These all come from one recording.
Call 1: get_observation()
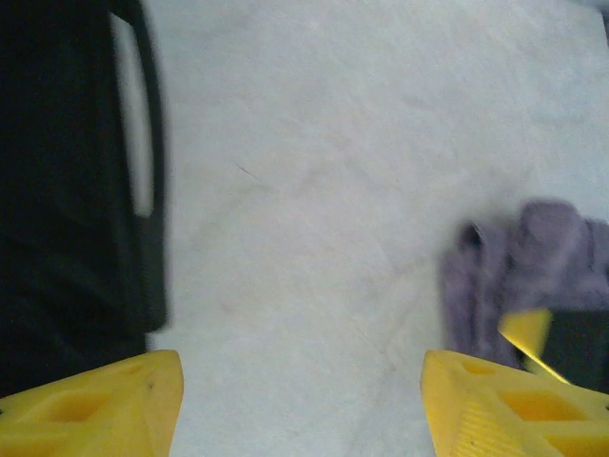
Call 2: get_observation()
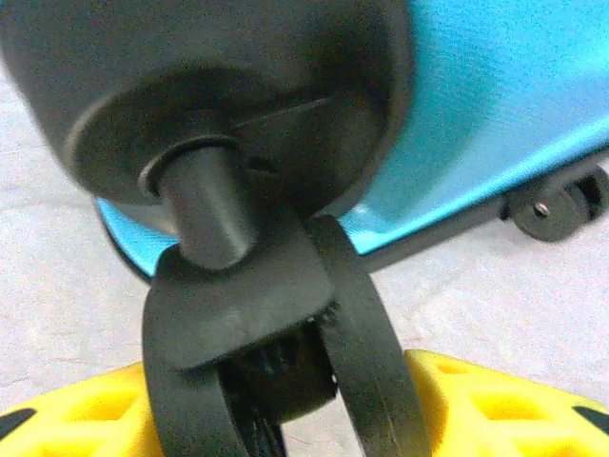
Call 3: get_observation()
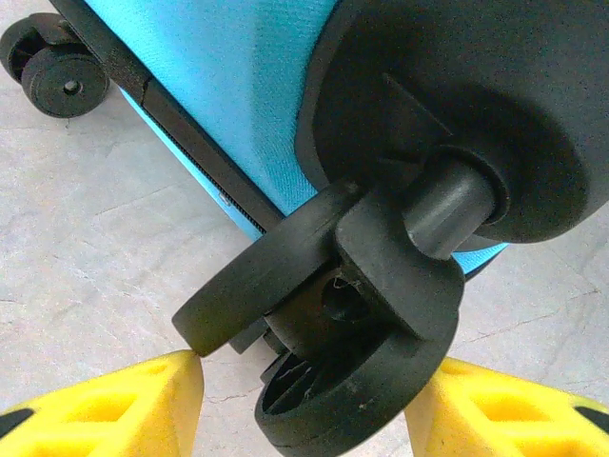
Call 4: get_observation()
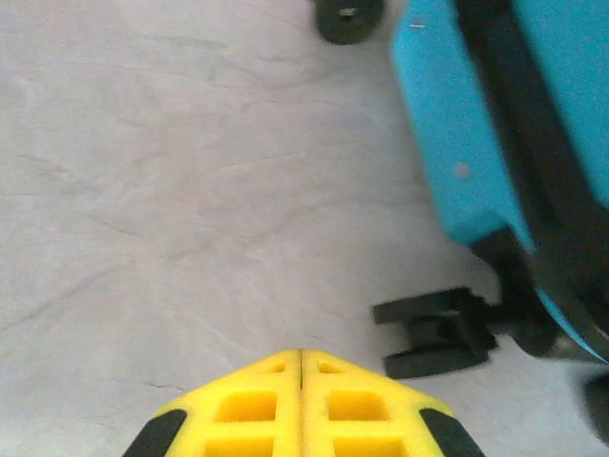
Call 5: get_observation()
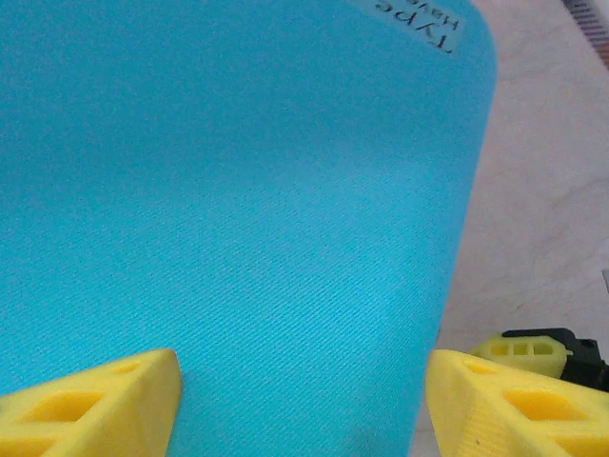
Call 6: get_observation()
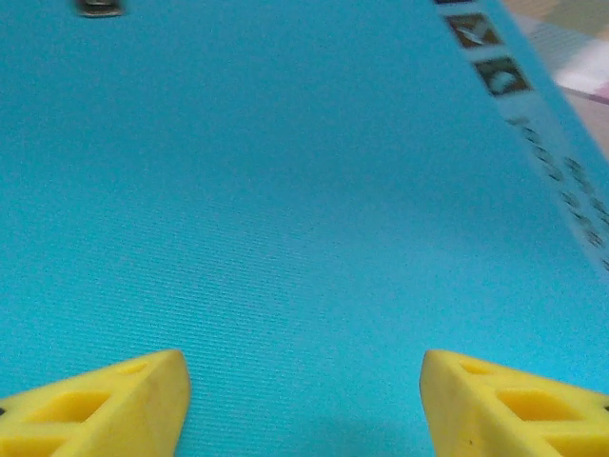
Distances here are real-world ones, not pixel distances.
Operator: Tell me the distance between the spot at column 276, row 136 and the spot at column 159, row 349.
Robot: roughly 8.2 cm
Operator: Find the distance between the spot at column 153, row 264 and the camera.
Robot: roughly 11.1 cm
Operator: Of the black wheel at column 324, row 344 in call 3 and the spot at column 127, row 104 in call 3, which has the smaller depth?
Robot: the black wheel at column 324, row 344 in call 3
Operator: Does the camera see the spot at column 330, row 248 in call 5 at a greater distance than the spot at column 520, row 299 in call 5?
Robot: no
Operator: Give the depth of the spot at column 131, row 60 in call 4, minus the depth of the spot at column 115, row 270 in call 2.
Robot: 4.3 cm
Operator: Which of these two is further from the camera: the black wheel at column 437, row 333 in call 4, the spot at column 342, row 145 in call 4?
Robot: the spot at column 342, row 145 in call 4
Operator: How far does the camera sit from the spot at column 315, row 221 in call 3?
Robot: roughly 7.0 cm
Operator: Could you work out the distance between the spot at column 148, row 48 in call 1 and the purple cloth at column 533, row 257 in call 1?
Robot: roughly 36.7 cm
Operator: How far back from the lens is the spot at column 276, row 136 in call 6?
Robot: roughly 13.8 cm
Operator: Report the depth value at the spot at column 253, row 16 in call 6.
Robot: roughly 15.9 cm
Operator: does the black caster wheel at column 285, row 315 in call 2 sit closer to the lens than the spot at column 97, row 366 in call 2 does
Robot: yes
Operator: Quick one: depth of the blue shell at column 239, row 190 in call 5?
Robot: roughly 13.1 cm
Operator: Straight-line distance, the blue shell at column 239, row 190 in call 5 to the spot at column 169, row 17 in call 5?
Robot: roughly 7.8 cm
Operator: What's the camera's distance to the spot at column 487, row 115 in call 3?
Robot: roughly 7.7 cm
